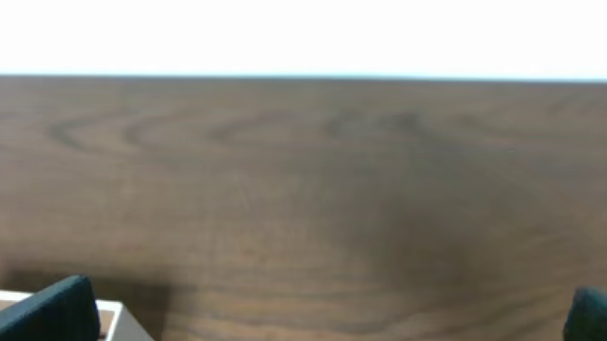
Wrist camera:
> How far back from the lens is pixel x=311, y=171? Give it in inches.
Approx. 21.9 in.
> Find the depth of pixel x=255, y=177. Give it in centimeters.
Approx. 55.5 cm.
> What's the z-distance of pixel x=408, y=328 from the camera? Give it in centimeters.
Approx. 44.9 cm.
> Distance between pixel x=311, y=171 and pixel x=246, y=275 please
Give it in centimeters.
Approx. 13.9 cm.
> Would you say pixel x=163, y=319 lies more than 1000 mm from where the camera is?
No.
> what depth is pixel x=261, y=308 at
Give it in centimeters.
Approx. 46.7 cm.
